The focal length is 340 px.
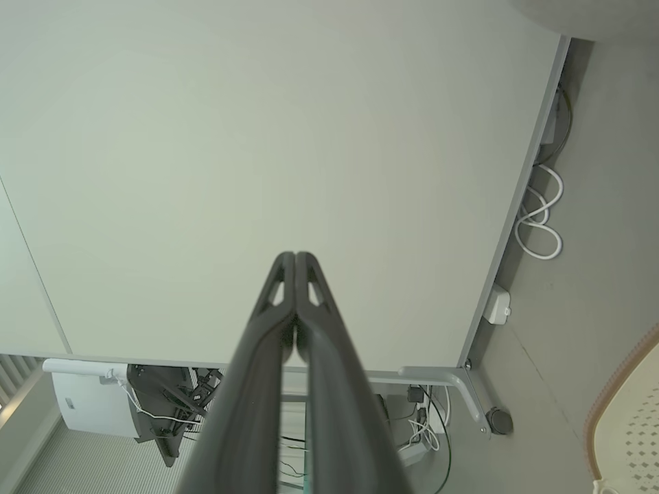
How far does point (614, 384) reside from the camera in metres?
0.407

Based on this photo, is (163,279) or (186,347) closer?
(163,279)

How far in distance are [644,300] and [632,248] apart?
8.6 centimetres

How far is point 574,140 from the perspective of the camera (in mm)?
696

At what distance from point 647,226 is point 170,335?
1066 millimetres

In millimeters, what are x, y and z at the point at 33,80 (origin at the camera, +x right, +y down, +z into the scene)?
(-573, -325, 581)

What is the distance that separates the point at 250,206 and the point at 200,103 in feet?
0.758

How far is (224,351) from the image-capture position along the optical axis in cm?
96.7

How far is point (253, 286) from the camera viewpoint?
85.5cm

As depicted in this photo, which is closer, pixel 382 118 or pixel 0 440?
pixel 382 118

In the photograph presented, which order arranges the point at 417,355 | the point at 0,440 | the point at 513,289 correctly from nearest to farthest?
the point at 513,289 → the point at 417,355 → the point at 0,440

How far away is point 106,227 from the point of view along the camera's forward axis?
75.0 cm

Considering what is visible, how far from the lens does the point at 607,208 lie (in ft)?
2.032

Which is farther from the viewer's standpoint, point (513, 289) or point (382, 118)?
point (513, 289)

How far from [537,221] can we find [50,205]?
44.25 inches

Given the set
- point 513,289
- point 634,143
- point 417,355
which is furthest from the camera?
point 417,355

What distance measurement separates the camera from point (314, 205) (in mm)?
753

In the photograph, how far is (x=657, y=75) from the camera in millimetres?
522

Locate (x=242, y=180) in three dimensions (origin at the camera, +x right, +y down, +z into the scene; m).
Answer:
(-0.190, -0.145, 0.714)

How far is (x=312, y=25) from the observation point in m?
0.582

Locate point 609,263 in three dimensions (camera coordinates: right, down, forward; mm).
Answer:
(488, 28, 615)

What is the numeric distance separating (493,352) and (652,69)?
2.396 ft

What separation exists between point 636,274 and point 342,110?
22.39 inches
